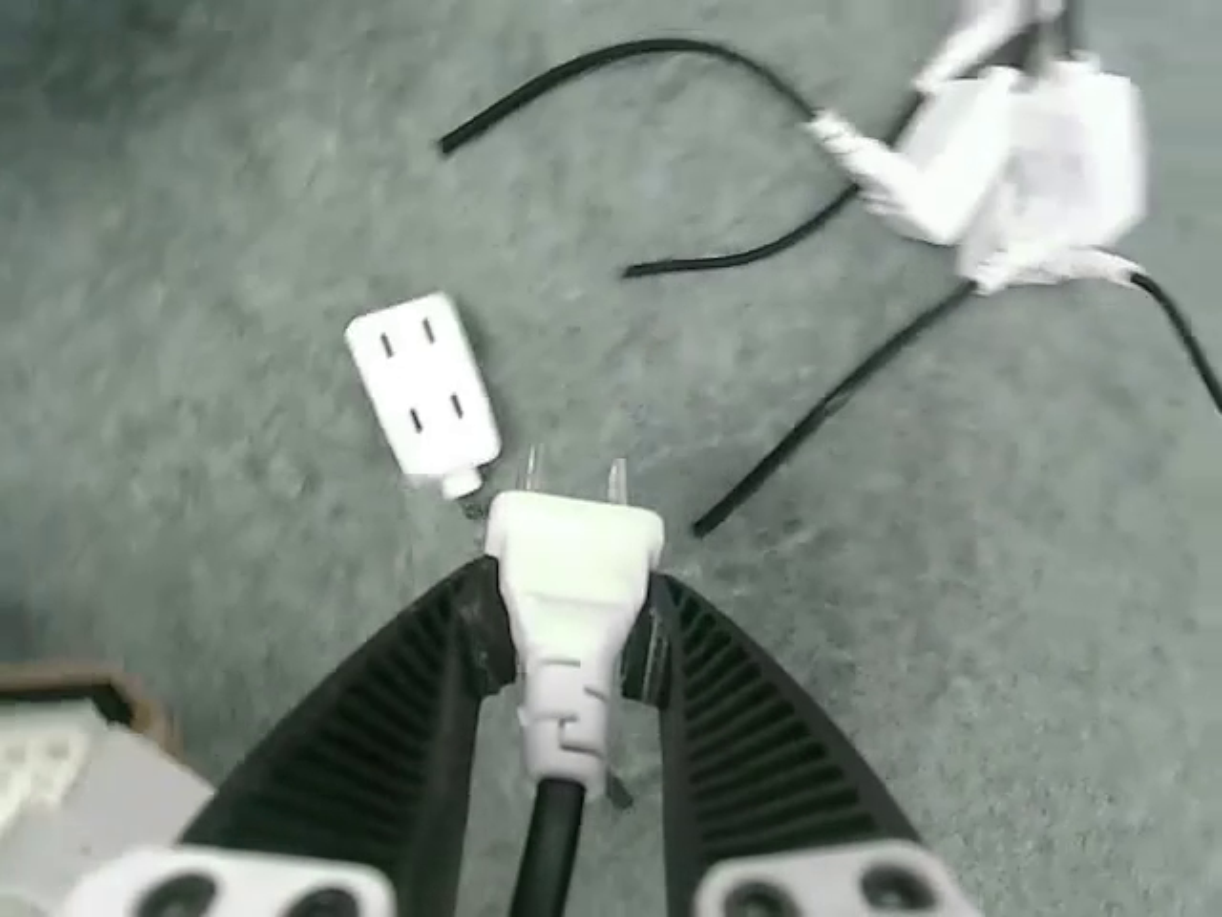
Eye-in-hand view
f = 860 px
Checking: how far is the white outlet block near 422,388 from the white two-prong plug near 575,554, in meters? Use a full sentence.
The white outlet block near 422,388 and the white two-prong plug near 575,554 are 0.129 m apart.

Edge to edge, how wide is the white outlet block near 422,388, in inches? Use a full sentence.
The white outlet block near 422,388 is roughly 1.2 in across.

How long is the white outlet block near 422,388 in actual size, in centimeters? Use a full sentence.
The overall length of the white outlet block near 422,388 works out to 5.7 cm.

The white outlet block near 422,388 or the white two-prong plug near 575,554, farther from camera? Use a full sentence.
Depth comparison of the white outlet block near 422,388 and the white two-prong plug near 575,554: the farther is the white outlet block.

